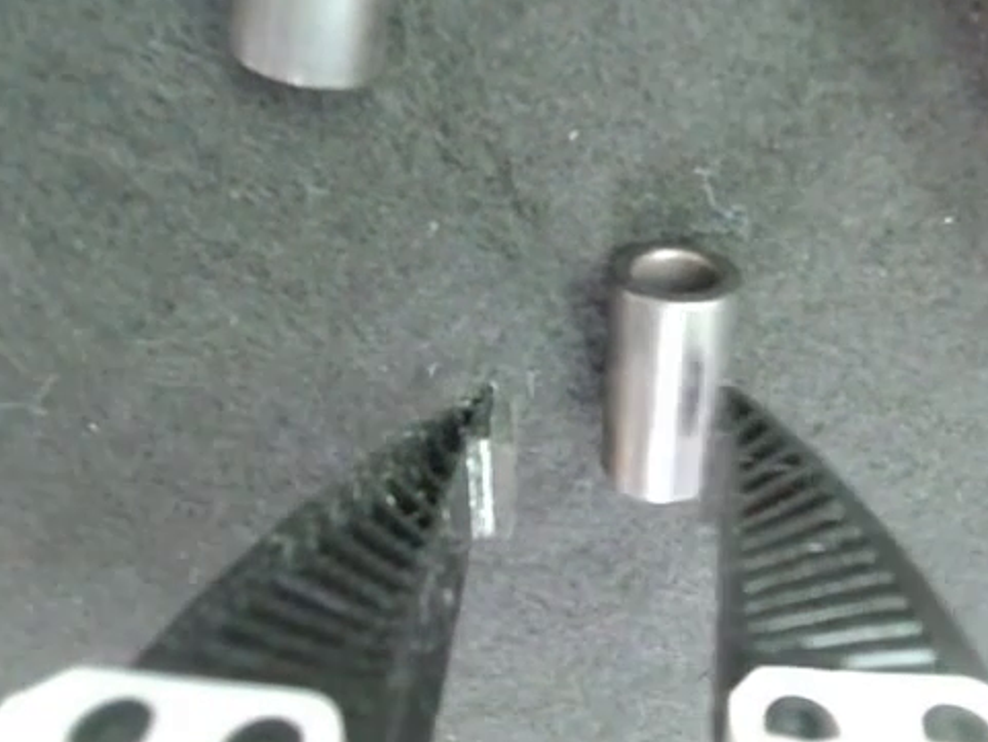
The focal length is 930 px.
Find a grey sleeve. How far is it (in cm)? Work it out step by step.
Pixel: (672, 373)
Edge pixels: (662, 504), (676, 246)
Apparent span = √((676 - 662)² + (504 - 246)²) = 258 px
Physical span ≈ 4.0 cm
Depth = focal length × physical span / apparent span = 930 × 4.0 / 258 = 14.4 cm
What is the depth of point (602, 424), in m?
0.148
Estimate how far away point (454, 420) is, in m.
0.126
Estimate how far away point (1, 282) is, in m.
0.149
